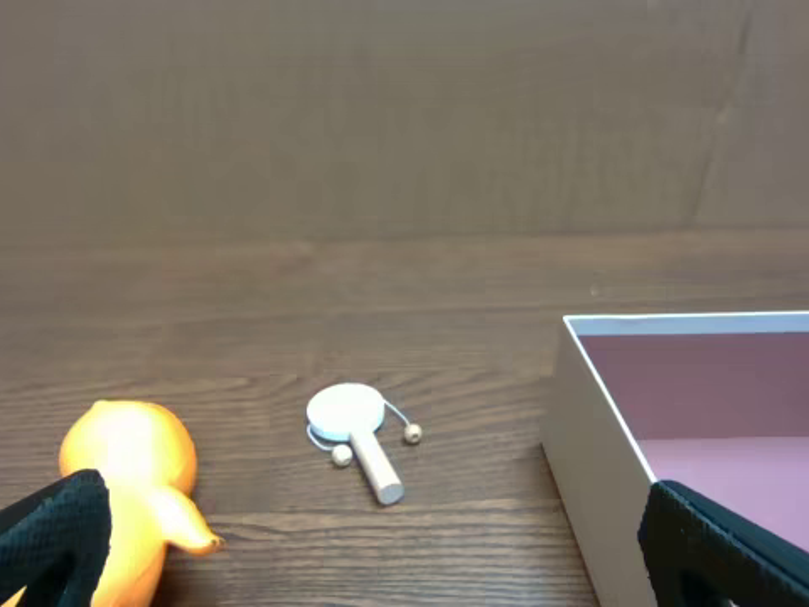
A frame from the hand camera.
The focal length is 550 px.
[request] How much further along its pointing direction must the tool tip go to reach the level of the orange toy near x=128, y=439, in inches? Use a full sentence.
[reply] Depth-wise, along the approach, the orange toy near x=128, y=439 lies in front of the fingers by 5.4 inches.
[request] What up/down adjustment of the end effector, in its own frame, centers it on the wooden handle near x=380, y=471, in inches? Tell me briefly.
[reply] Move 5.6 inches down.
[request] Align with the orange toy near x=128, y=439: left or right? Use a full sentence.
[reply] To grasp the orange toy near x=128, y=439, the jaws have to slide left.
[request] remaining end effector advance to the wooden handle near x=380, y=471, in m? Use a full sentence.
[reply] Moving straight along its axis, the tool tip reaches the level of the wooden handle near x=380, y=471 after 0.159 metres.
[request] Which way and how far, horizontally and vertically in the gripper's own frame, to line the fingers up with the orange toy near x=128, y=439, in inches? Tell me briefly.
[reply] You'd move 4.8 inches left and 4.0 inches down.
